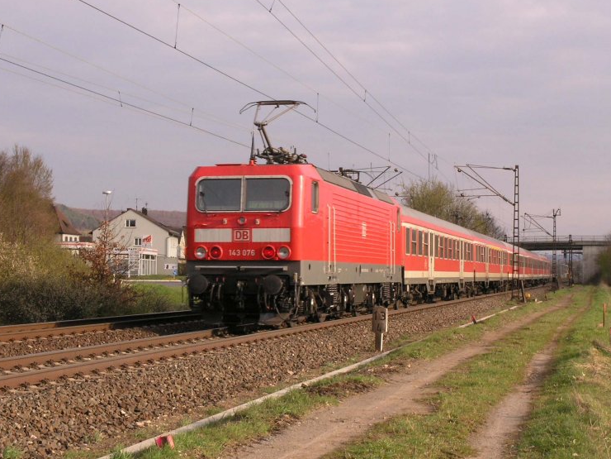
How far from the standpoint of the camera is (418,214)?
1155 inches

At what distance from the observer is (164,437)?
665 cm

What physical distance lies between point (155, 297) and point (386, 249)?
9082 millimetres

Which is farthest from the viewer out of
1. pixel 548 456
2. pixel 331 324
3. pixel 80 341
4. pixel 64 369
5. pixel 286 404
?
pixel 331 324

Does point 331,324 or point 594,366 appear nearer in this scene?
point 594,366

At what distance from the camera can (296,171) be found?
53.1 ft

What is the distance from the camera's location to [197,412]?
29.0ft

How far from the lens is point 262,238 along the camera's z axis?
16172mm

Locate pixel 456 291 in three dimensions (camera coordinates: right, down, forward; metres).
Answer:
(7.27, 2.99, 37.01)

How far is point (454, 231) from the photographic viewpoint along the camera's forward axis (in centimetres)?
3562

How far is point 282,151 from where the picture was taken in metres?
17.8

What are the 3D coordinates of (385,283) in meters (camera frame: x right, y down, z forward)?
(2.42, 1.63, 23.32)

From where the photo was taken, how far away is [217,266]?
53.7 ft

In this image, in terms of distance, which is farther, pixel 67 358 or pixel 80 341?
pixel 80 341

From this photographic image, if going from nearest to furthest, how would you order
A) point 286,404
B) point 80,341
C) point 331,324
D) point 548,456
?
point 548,456
point 286,404
point 80,341
point 331,324

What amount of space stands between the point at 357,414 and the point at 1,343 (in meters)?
8.09

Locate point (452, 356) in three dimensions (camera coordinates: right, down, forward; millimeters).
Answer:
(2721, 2361, 14225)

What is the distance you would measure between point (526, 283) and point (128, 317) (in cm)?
5166

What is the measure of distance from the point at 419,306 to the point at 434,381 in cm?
1783

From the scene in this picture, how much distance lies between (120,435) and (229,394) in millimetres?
2545

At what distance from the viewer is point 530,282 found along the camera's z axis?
68076 mm

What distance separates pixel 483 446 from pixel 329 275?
10556 mm

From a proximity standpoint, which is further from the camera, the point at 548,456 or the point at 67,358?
the point at 67,358
